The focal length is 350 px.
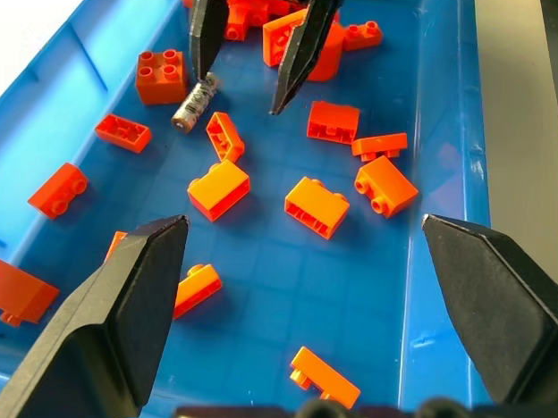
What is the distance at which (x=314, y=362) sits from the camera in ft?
0.484

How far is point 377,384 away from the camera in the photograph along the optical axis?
0.514ft

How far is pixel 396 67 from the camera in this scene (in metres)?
0.251

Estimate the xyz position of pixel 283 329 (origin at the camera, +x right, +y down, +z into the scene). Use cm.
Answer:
(0.2, 5.7, 16.6)

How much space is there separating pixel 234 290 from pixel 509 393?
0.127m

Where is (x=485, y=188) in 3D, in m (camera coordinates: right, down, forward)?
(0.084, -0.008, 0.142)

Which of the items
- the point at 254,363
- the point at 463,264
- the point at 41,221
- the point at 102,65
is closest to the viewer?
the point at 463,264

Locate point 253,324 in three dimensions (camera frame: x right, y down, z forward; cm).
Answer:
(-1.2, 5.5, 16.7)

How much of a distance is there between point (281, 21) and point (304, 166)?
0.326 feet

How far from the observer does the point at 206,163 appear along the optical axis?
0.684 ft

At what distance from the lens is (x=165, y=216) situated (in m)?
0.192

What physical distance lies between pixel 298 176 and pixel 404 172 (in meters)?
0.063

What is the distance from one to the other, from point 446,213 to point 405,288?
0.046 meters

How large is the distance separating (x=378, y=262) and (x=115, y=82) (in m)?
0.196

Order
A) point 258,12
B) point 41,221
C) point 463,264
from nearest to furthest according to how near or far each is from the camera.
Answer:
point 463,264
point 41,221
point 258,12

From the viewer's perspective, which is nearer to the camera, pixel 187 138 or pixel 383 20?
pixel 187 138

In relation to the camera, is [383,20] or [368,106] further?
[383,20]

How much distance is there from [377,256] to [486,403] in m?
0.088

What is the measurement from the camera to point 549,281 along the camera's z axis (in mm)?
65

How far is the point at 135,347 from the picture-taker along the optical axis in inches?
2.65

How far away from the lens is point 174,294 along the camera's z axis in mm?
91

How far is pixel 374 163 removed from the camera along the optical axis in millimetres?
194

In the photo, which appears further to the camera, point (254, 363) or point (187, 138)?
point (187, 138)
